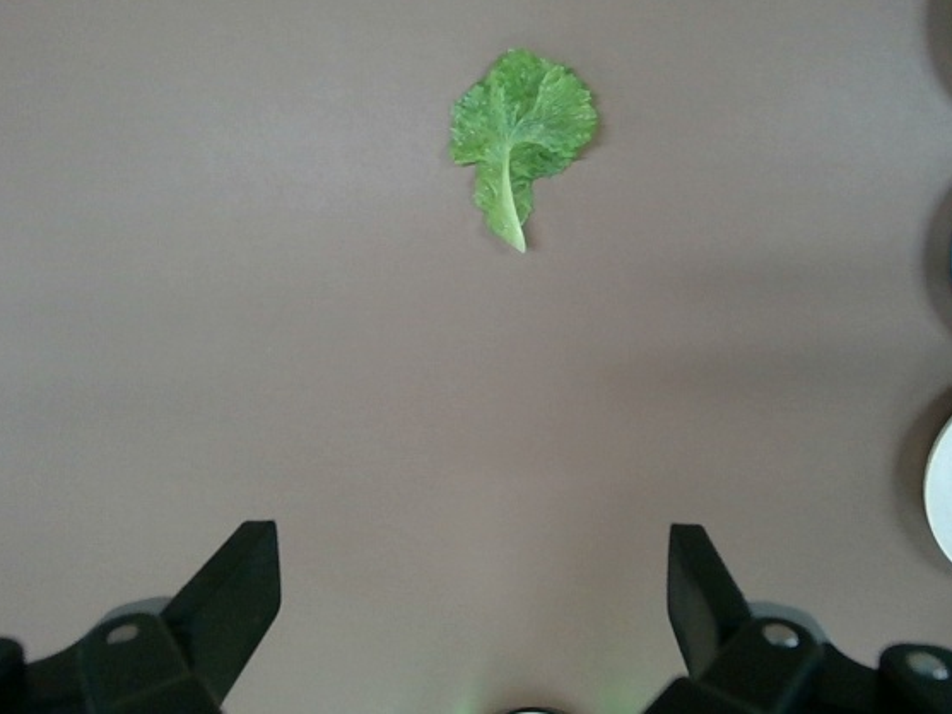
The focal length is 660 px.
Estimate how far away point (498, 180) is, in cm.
58.8
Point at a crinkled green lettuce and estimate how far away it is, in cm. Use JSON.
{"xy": [522, 123], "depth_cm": 57.2}
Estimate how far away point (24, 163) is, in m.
0.63
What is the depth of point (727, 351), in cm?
61.6
